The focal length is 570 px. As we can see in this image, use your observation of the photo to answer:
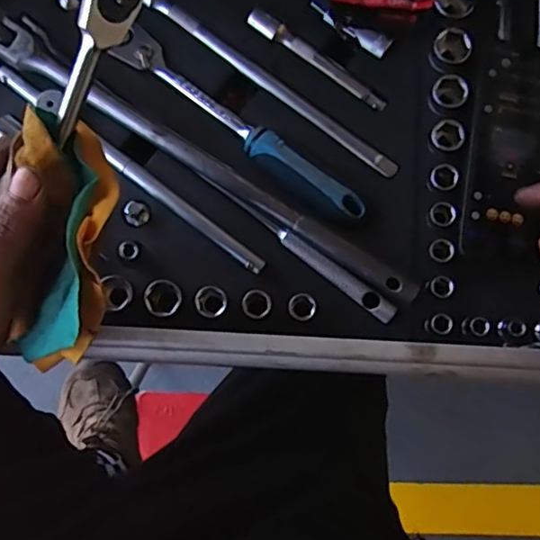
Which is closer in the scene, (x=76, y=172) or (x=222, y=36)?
(x=76, y=172)

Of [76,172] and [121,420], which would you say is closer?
[76,172]

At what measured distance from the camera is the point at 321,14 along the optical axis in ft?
1.483

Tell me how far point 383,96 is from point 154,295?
0.752 ft

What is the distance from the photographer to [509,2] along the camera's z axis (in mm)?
453

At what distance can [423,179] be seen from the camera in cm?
42.3

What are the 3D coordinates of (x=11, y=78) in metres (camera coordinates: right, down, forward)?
(-0.197, -0.145, 0.439)

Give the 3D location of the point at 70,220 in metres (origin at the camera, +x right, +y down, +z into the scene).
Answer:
(-0.104, -0.025, 0.298)

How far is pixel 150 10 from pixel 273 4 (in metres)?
0.095

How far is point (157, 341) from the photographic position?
0.370 metres

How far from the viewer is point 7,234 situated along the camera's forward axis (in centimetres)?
28.8

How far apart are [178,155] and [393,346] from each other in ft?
0.664

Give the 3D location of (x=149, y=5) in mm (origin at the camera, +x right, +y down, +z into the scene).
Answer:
(-93, -203, 446)

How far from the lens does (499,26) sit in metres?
0.442

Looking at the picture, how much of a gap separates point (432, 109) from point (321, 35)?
104 millimetres

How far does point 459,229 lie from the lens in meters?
0.405

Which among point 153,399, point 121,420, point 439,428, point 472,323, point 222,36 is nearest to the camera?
point 472,323

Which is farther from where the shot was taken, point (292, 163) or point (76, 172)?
point (292, 163)

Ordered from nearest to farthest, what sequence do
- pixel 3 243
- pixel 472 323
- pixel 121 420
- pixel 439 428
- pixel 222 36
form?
pixel 3 243
pixel 472 323
pixel 222 36
pixel 121 420
pixel 439 428

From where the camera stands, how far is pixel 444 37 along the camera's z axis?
439 millimetres

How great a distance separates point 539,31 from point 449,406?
2.853ft

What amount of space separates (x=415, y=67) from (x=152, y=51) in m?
0.200

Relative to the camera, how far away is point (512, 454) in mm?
1141
